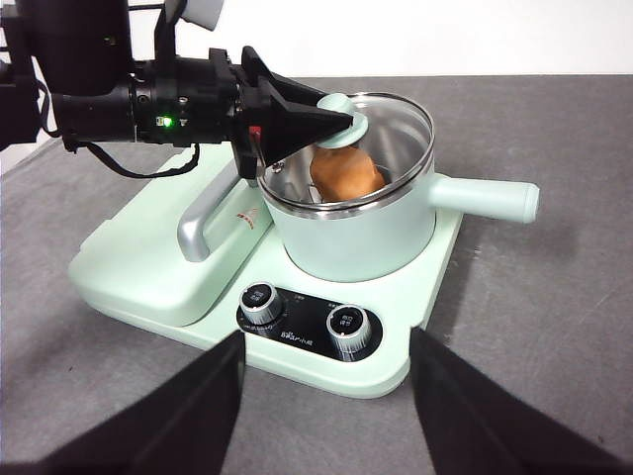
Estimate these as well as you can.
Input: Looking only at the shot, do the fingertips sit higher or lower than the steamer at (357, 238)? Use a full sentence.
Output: The fingertips are lower in the shot.
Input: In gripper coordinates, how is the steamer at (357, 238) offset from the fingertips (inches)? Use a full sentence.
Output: Using the gripper's own axes, the move from the fingertips to the steamer at (357, 238) is 1.0 inches to the right, 2.3 inches down and 9.0 inches forward.
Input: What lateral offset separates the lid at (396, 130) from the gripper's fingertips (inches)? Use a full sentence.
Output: The sideways correction needed to align the end effector with the lid at (396, 130) is 2.6 inches to the right.
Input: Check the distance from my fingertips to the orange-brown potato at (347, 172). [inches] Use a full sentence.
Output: Measured from the fingertips, the orange-brown potato at (347, 172) is 10.5 inches away.
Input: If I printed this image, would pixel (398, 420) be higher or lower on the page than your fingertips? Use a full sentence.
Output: Pixel (398, 420) is lower in the image.
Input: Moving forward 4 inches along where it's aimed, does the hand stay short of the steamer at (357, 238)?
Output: Yes.
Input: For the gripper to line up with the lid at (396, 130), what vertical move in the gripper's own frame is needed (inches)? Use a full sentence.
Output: Relative to where the jaws point in the wrist view, the lid at (396, 130) is 0.6 inches up.
